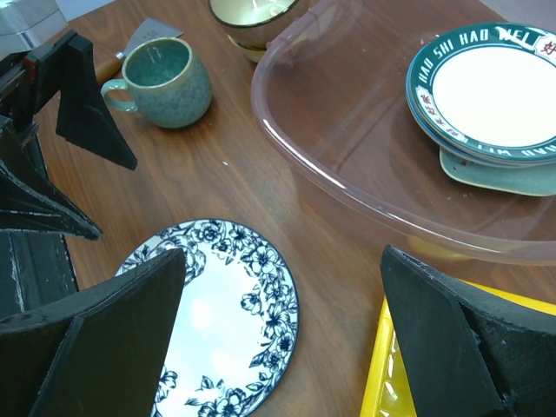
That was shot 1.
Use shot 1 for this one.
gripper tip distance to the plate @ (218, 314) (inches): 10
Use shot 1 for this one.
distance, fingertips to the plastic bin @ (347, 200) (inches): 4
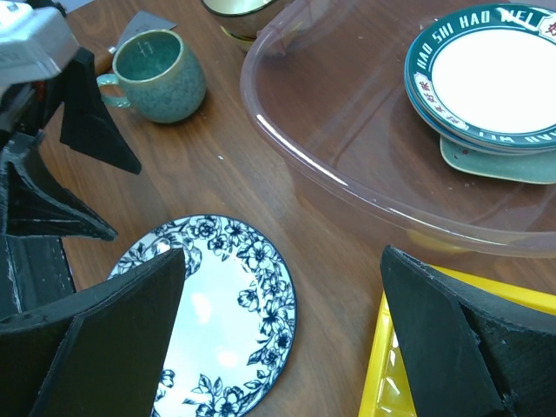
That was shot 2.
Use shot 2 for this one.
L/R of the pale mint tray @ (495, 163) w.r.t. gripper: right
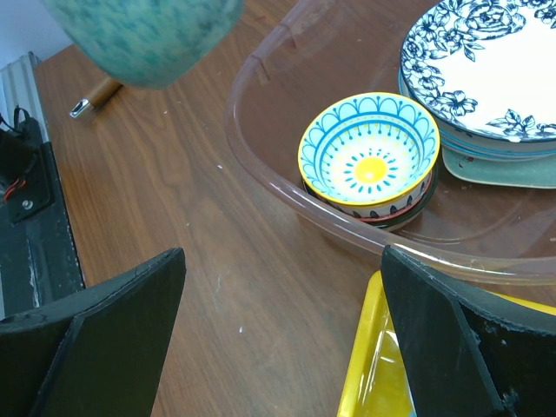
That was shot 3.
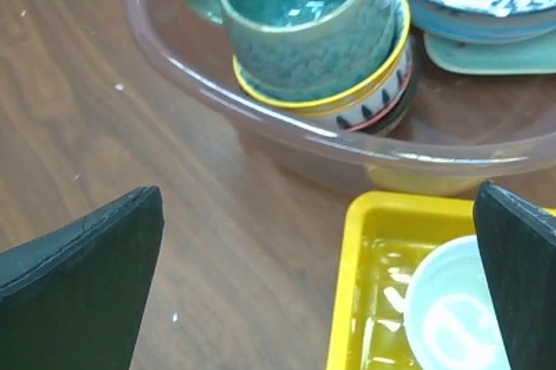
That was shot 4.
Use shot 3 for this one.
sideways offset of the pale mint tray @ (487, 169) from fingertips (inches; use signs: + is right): 8
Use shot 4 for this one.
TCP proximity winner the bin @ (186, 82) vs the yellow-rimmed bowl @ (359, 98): bin
